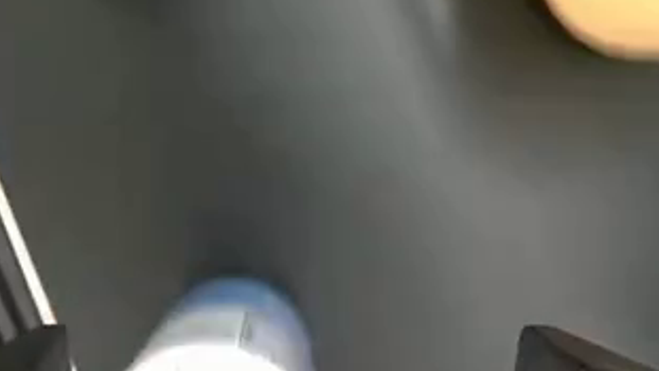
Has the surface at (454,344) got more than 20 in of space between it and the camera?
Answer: No
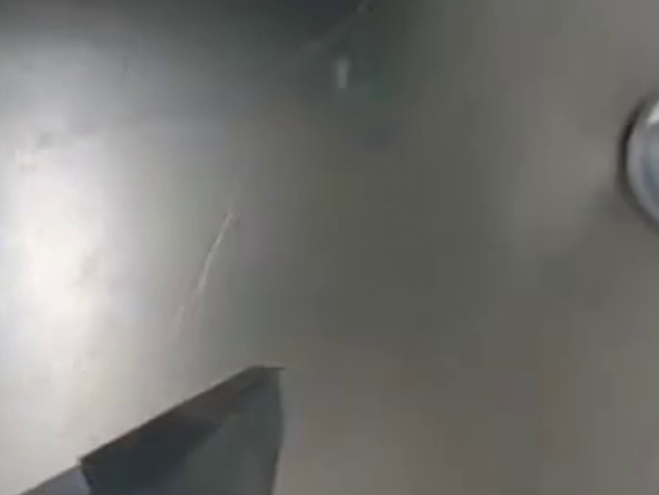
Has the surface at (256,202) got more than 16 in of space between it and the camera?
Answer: No
